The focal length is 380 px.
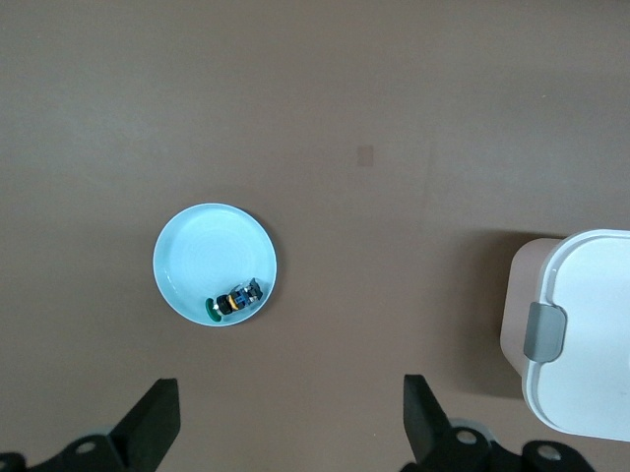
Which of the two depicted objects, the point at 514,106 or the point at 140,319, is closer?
the point at 514,106

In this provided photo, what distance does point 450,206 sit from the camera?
1.824 feet

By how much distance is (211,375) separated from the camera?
1.968 feet

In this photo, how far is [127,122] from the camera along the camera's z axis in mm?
562

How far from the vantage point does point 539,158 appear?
21.39 inches

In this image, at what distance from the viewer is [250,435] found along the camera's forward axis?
0.608m

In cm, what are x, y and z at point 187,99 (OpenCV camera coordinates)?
(-19.1, -20.5, 55.4)

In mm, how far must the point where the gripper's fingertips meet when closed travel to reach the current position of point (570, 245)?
379

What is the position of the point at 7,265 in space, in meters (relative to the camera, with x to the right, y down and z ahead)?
(-0.488, 0.039, 0.594)

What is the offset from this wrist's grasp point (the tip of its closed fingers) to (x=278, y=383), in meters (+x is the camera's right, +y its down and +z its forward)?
(-0.052, 0.164, 0.433)

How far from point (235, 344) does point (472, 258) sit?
38.2 centimetres

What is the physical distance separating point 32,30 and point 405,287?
0.663m

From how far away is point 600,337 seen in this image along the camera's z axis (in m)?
0.413

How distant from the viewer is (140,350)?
1.971ft

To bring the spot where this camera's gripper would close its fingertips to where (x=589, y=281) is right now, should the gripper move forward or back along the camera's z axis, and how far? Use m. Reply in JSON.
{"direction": "forward", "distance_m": 0.243}

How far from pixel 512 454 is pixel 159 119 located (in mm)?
588

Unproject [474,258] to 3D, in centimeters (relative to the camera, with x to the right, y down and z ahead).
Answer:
(23.2, 2.7, 56.3)

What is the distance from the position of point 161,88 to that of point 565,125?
583 millimetres

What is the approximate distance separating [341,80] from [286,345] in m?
0.403

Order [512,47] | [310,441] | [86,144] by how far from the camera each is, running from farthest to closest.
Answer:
1. [310,441]
2. [86,144]
3. [512,47]

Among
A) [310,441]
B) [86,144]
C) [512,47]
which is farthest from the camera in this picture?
[310,441]

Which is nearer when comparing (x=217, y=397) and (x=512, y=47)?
(x=512, y=47)

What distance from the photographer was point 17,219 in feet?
1.921

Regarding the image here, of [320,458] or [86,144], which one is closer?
[86,144]

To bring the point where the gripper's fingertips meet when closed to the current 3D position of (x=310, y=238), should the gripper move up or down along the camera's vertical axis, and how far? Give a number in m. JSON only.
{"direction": "up", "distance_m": 0.065}

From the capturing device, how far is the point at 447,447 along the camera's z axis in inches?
3.95

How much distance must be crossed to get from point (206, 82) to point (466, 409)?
631 mm
